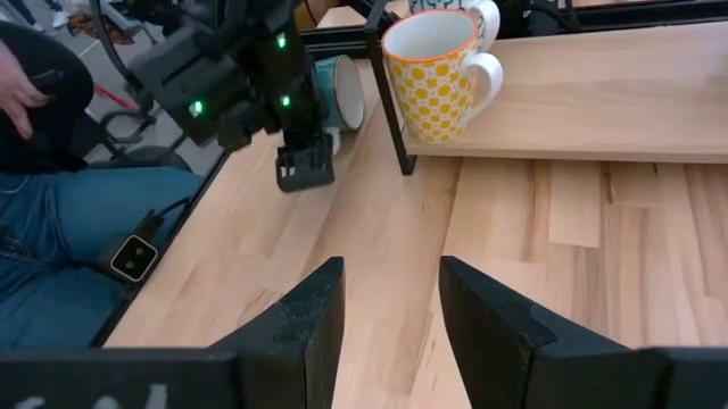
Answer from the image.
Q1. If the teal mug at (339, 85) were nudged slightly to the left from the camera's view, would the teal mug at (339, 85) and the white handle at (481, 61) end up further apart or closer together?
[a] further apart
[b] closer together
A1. a

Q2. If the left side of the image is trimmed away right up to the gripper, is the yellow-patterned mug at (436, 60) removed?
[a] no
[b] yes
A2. a

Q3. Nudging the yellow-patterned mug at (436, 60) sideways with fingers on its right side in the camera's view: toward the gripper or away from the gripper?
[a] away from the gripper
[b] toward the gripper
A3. b

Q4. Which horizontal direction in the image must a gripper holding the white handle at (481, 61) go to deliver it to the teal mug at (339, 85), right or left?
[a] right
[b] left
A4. b

